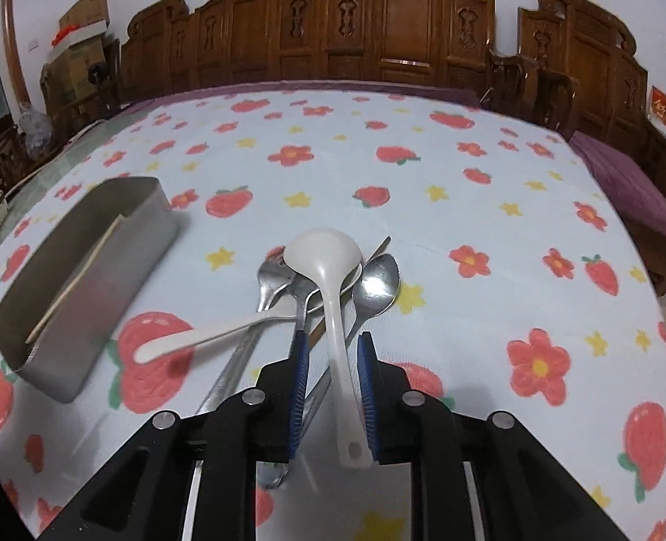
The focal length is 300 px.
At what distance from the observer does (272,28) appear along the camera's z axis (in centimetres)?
96.6

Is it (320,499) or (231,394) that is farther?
(231,394)

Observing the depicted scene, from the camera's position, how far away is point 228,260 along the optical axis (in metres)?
0.23

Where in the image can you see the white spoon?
(335,310)

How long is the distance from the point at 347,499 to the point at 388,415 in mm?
84

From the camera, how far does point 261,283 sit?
192 millimetres

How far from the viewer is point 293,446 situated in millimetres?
69

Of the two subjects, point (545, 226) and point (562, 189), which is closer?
point (545, 226)

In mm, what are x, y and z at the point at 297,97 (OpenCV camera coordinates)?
(-72, -349, 519)

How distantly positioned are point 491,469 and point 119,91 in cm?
229.8

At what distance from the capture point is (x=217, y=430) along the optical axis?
64 mm

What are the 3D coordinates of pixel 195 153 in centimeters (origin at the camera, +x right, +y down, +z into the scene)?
(-20.0, -16.9, 37.1)

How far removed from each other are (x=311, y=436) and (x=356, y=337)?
0.07 meters

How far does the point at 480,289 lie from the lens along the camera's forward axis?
0.647ft

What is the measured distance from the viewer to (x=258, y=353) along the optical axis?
0.567 feet

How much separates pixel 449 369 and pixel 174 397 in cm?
17.0

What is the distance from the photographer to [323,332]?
0.592ft

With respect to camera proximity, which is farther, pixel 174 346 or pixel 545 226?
pixel 545 226
